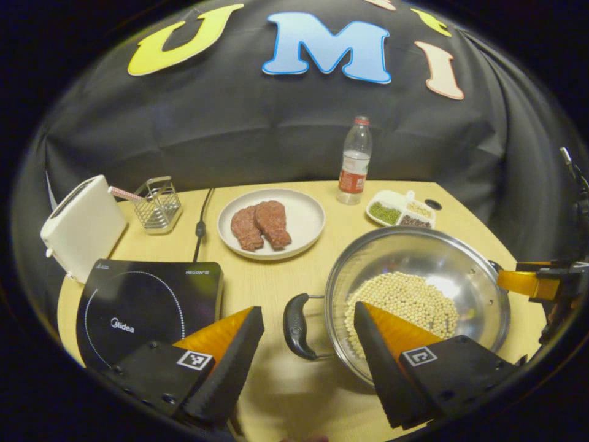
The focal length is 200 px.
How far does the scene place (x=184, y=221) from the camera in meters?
0.42

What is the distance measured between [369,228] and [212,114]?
49.8 centimetres

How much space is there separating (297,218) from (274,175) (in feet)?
0.67

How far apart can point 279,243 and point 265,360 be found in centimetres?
22.1

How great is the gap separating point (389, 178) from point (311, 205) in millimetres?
337

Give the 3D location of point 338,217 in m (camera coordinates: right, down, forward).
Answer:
(0.099, -0.009, 0.429)

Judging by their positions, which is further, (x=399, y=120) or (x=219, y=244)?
(x=399, y=120)

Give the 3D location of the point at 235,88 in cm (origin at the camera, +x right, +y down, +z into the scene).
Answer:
(-15.0, -37.5, 36.4)

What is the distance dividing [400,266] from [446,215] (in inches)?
12.37

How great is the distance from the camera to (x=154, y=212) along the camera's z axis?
38.6 cm

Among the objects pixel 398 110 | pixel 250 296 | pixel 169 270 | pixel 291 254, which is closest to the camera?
pixel 169 270

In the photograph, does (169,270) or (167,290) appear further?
(169,270)

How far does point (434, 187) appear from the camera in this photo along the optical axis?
21.87 inches

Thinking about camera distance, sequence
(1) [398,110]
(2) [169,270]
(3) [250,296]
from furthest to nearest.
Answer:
(1) [398,110] → (3) [250,296] → (2) [169,270]

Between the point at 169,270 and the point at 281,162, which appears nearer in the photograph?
the point at 169,270

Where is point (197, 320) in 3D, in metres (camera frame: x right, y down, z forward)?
(-0.113, 0.129, 0.179)

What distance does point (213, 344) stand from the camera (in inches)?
3.28

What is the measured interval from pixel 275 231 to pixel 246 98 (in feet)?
1.25

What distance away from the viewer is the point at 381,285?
0.25 meters

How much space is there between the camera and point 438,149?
1.678 feet

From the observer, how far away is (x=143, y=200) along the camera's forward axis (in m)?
0.34

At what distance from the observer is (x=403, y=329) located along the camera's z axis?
3.48 inches

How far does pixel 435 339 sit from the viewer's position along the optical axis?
0.221 feet
